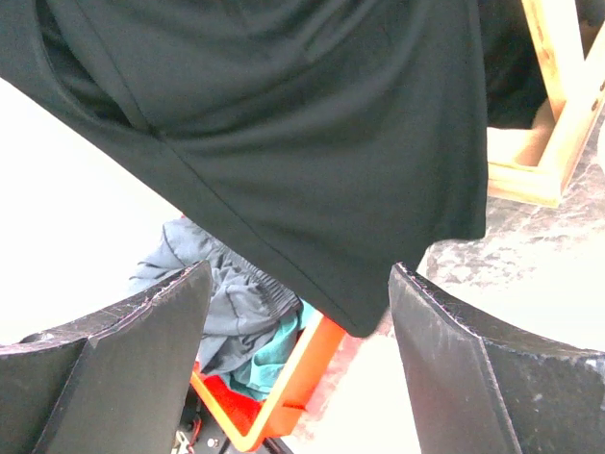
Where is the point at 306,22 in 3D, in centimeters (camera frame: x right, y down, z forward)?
(0.3, -13.2, 24.1)

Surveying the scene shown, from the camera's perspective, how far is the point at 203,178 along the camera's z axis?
253 mm

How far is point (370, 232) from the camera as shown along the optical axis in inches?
13.28

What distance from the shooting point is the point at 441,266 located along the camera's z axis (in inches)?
17.00

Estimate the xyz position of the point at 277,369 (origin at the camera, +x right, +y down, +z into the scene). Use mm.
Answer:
(-30, 171, 453)

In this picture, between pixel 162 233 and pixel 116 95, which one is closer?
pixel 116 95

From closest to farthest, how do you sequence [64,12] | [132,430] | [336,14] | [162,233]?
[132,430] < [64,12] < [336,14] < [162,233]

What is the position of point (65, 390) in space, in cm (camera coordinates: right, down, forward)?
(-4.0, 2.8, 6.4)

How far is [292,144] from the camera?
0.895 ft

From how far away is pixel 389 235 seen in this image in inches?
13.78

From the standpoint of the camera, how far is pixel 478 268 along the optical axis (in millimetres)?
403

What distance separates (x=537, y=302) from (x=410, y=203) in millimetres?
157

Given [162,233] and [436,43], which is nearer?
[436,43]

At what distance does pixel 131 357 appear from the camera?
8.6cm

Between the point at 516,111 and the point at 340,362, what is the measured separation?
35.9 centimetres

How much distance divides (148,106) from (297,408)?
36.8cm

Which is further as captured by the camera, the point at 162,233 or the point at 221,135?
the point at 162,233

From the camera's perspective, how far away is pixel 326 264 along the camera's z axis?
1.081ft

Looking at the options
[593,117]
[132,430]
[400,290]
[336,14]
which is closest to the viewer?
[132,430]

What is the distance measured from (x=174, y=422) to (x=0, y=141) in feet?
2.221

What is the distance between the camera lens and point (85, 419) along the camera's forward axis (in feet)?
0.230

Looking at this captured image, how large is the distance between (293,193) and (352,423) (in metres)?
0.287

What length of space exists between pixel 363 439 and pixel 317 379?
8.5cm
